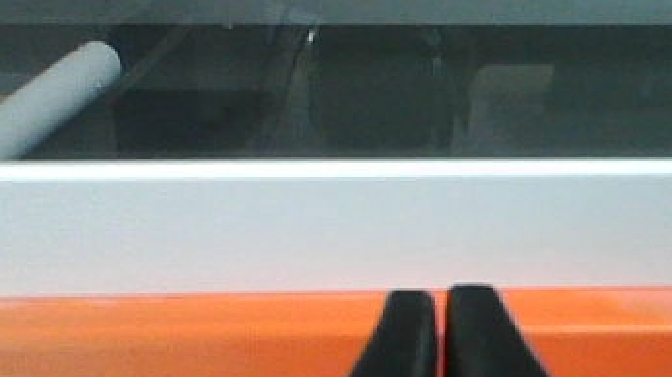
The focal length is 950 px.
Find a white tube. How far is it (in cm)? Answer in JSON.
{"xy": [80, 76], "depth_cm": 66.2}
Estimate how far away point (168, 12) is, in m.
0.969
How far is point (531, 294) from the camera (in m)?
0.260
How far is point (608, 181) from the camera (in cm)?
25.3
